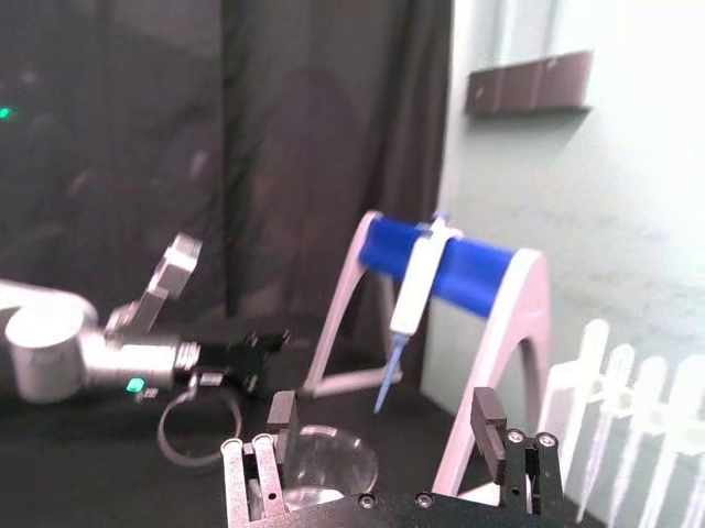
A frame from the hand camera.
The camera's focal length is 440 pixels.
the tube at (393, 361) depth estimate: 49.1 cm.
pixel (672, 26) camera range: 62.3 cm.
pixel (438, 338) range from camera: 107.8 cm.
more distant of pixel (237, 393) / pixel (366, 471): Pixel (237, 393).
pixel (353, 171) rearward offset from pixel (190, 199): 15.0 cm.
